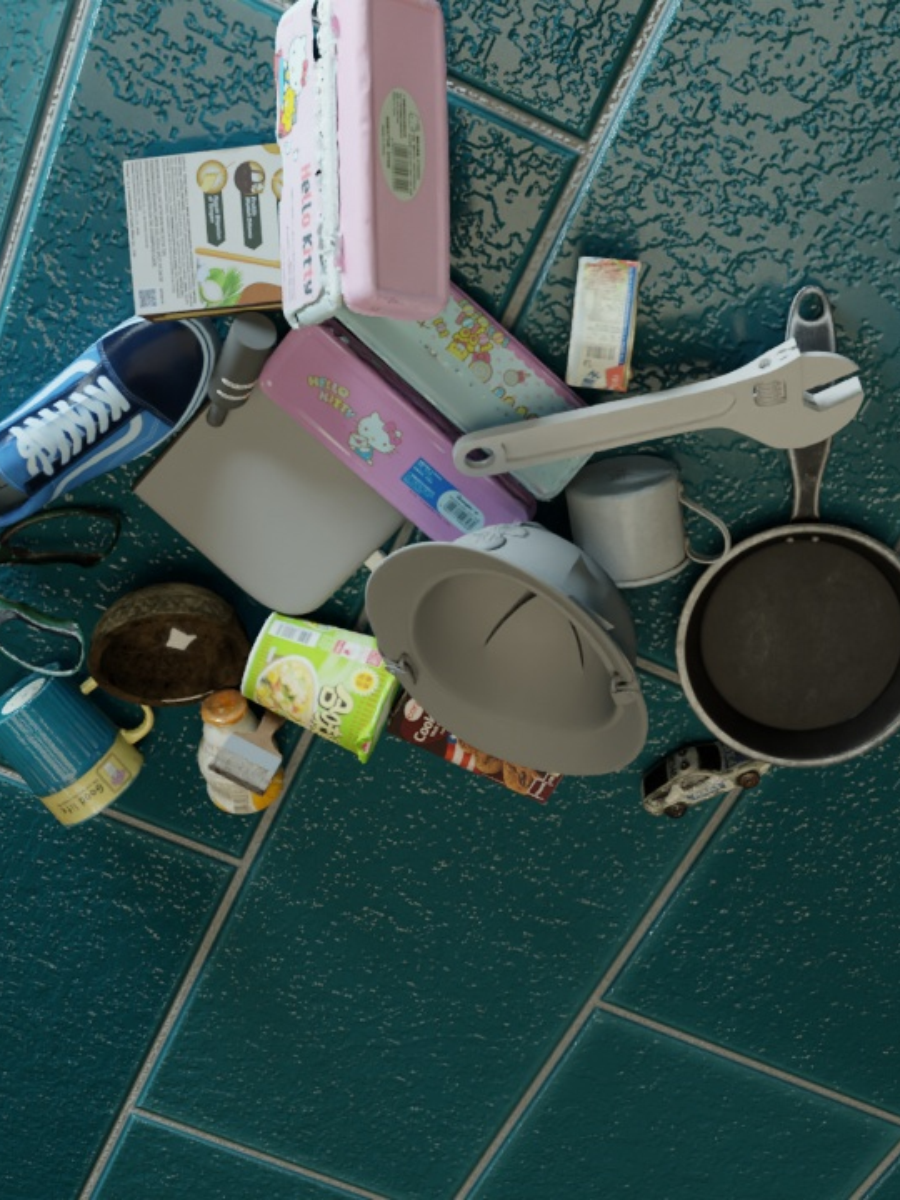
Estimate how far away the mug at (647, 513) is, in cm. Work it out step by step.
Opposite edges: (587, 465), (680, 572)
Actual span: about 10.0 cm
Apparent span = sqrt((680 - 587)^2 + (572 - 465)^2) = 142 px
Focal length: about 1530 px
Depth = focal length * actual span / apparent span = 1530 * 10.0 / 142 = 107.7 cm
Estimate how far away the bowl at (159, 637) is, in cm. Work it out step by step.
Opposite edges: (89, 644), (250, 644)
Actual span: about 12.2 cm
Apparent span = 250 - 89 = 161 px
Depth = focal length * actual span / apparent span = 1530 * 12.2 / 161 = 115.9 cm
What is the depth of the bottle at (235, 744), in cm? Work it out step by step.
Opposite edges: (238, 690), (238, 814)
Actual span: about 9.8 cm
Apparent span = 814 - 690 = 124 px
Depth = focal length * actual span / apparent span = 1530 * 9.8 / 124 = 120.9 cm
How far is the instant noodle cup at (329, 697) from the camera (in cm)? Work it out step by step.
Opposite edges: (255, 639), (389, 714)
Actual span: about 11.7 cm
Apparent span = sqrt((389 - 255)^2 + (714 - 639)^2) = 154 px
Depth = focal length * actual span / apparent span = 1530 * 11.7 / 154 = 116.2 cm
